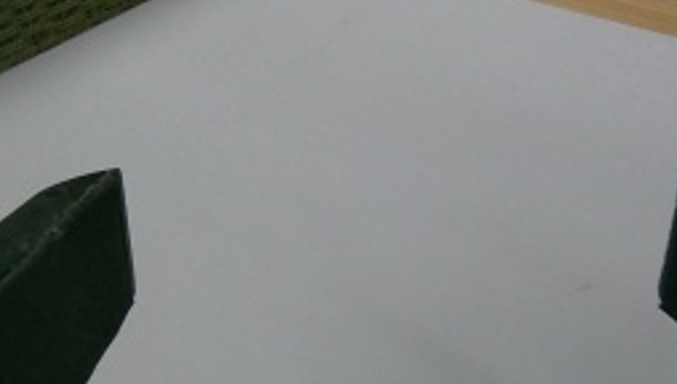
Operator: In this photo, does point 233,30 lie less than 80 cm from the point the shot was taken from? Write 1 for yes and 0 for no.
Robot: 1
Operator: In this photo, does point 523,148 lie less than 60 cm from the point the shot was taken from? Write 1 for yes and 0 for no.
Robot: 1
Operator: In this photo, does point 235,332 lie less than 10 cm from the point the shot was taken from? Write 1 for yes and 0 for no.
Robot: 0
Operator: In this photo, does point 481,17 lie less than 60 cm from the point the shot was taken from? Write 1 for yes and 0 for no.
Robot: 1
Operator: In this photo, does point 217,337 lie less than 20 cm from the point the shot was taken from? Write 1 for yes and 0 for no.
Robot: 0
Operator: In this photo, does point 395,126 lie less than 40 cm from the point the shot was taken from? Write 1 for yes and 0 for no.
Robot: 1
